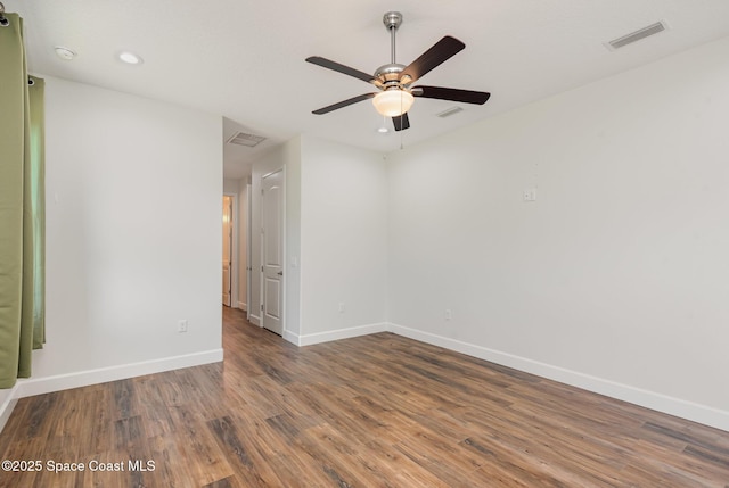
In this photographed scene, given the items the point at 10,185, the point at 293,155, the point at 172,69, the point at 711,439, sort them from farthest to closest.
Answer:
1. the point at 293,155
2. the point at 172,69
3. the point at 711,439
4. the point at 10,185

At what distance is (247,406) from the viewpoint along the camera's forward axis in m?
2.80

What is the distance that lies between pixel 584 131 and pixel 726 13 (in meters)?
1.11

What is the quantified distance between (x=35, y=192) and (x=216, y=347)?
2.13m

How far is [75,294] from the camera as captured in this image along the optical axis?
314 cm

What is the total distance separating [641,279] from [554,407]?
1264mm

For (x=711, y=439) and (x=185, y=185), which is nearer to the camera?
(x=711, y=439)

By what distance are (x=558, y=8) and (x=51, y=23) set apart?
3.23 m

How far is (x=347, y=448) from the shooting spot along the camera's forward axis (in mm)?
2227

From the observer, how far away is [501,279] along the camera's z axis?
3873 mm

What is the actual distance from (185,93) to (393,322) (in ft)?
12.7

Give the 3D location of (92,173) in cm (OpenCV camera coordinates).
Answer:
(-247, -64, 323)

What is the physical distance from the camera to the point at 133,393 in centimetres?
302

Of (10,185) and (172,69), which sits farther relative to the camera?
(172,69)

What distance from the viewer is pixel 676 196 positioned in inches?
107

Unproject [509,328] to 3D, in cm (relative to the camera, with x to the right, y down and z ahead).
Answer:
(155, 90, 378)

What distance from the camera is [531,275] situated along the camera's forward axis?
3.62 meters

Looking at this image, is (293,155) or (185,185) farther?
(293,155)

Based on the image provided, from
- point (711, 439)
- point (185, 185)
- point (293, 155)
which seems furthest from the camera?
point (293, 155)

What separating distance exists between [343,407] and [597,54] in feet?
11.0

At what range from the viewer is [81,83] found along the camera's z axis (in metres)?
3.16

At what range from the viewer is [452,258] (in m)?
4.41

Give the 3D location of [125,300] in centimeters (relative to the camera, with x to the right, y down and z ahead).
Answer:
(-227, 54, 337)
